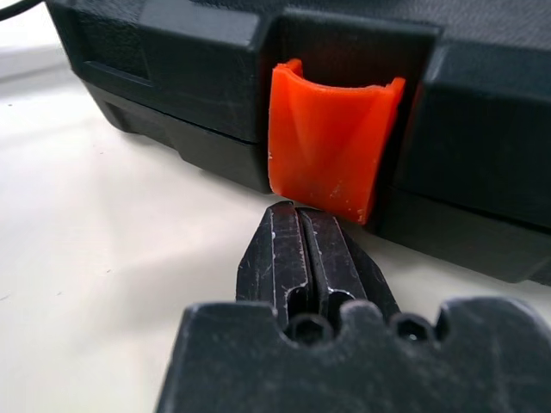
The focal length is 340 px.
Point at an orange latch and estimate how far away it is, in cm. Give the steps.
Location: (331, 147)
Edges: (268, 120), (383, 151)
Apparent size = √((383 - 268)² + (151 - 120)²) = 119 px
Physical size ≈ 2.7 cm
Depth = focal length × physical size / apparent size = 340 × 2.7 / 119 = 7.7 cm
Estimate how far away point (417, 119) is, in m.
0.07
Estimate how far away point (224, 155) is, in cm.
10.3
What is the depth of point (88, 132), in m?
0.15
